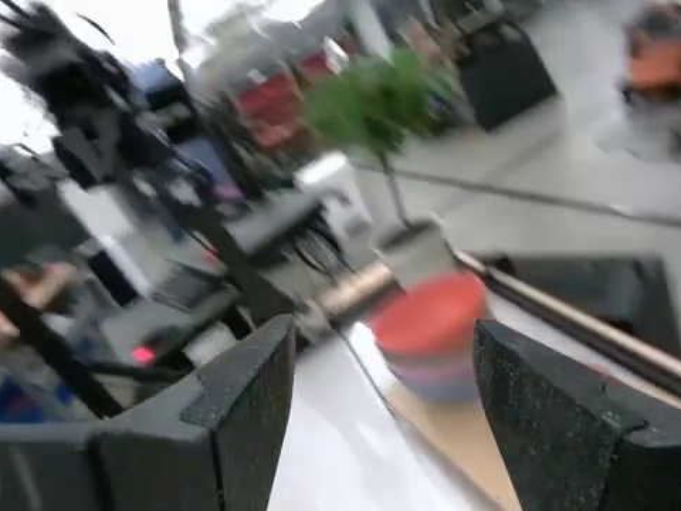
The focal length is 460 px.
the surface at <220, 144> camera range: 129.0 cm
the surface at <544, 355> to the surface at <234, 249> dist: 78.3 cm
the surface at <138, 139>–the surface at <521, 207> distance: 292.7 cm
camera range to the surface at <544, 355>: 8.1 cm
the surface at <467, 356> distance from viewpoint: 51.8 cm
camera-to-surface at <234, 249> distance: 83.0 cm
